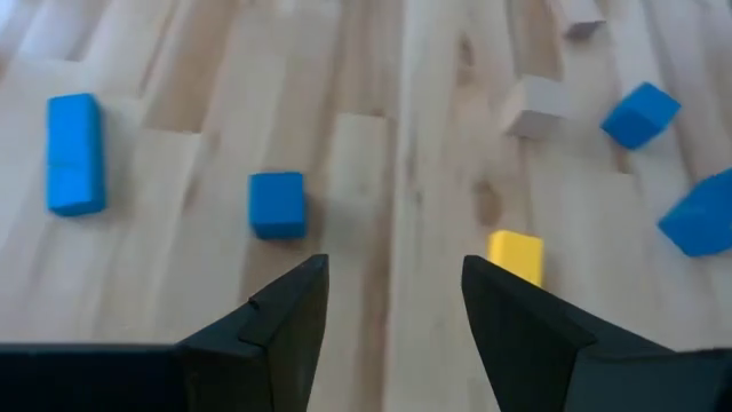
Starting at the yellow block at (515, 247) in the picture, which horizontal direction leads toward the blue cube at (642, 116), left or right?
Right
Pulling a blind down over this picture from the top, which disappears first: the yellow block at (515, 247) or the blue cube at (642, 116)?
The blue cube
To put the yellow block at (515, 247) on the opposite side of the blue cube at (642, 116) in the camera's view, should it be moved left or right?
Right
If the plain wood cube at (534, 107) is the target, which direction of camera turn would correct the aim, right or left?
Right
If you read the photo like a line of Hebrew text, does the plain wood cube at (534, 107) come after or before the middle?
Before
